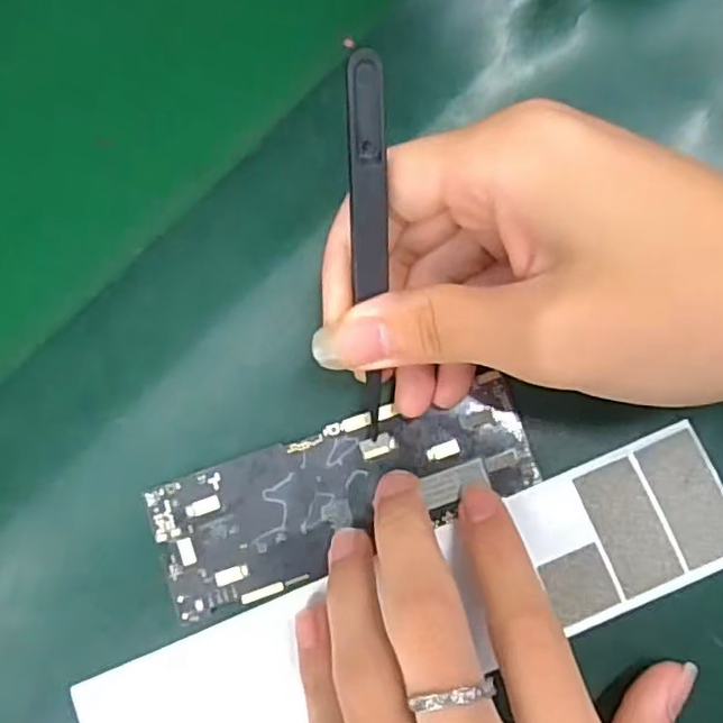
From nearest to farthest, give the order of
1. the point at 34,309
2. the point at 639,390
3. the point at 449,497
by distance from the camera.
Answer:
the point at 639,390 → the point at 449,497 → the point at 34,309

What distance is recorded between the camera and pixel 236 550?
0.226m

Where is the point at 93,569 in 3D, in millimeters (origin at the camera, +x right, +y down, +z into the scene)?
(-89, 69, 230)

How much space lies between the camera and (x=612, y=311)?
0.533ft

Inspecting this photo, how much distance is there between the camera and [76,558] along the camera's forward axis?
230mm

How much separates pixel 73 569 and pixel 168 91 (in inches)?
6.94

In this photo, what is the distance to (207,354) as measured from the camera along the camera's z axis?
23.2 cm

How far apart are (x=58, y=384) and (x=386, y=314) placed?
12.3 cm

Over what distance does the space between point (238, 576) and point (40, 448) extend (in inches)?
3.20

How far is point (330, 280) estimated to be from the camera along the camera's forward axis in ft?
0.662

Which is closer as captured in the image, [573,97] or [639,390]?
[639,390]

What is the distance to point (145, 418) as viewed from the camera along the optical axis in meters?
0.234

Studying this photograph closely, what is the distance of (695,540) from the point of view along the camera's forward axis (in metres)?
0.220

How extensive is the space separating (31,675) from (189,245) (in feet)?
0.502

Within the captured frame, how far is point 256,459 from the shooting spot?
0.231 m

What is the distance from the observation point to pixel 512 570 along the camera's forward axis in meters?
0.197

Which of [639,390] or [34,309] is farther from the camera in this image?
[34,309]

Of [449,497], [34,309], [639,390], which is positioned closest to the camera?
[639,390]

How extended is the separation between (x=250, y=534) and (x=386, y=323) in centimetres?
8.8

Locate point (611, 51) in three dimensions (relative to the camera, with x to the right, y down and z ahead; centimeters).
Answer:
(8.6, -10.7, 23.8)

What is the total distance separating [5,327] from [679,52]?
255 millimetres

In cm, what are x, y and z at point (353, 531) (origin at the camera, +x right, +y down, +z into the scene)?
(-0.3, 5.5, 22.2)
